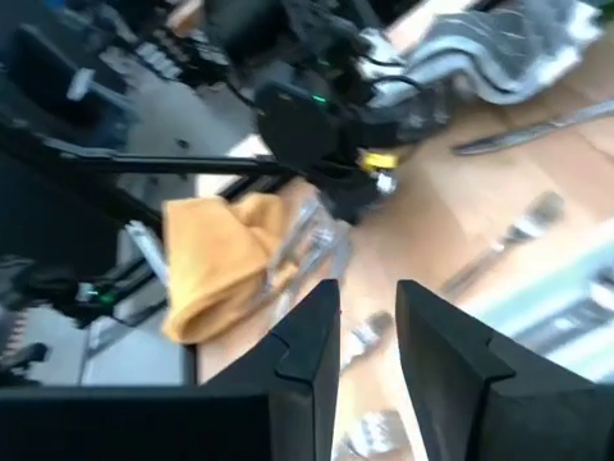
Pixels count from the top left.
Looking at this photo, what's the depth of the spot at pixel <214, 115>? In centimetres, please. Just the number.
307.3

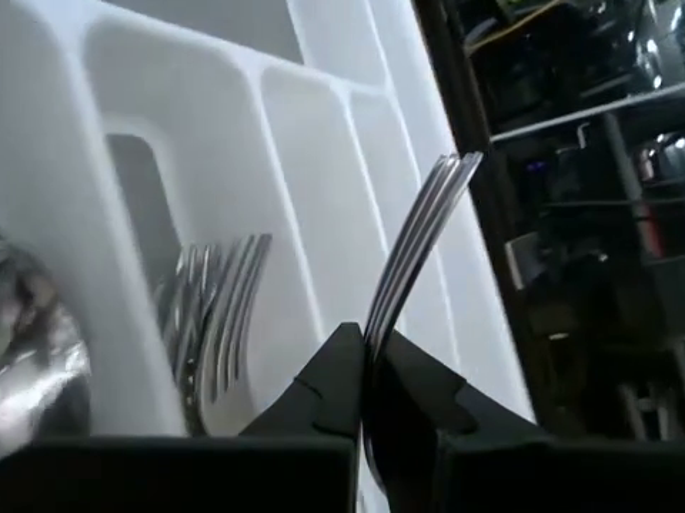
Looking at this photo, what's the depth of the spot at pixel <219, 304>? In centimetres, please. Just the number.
15.1

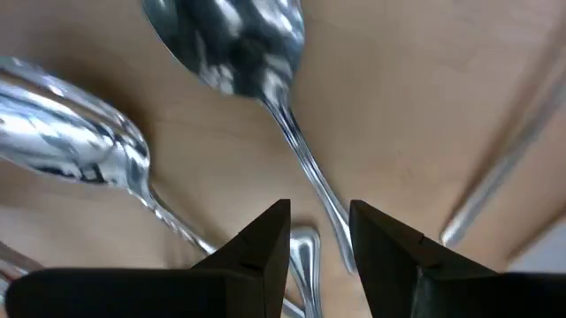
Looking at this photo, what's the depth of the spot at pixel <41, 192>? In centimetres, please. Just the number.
11.9

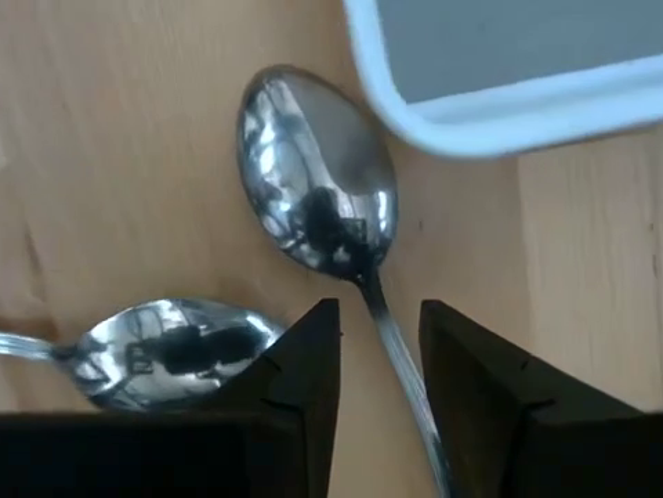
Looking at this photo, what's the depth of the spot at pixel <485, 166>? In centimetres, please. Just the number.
13.6

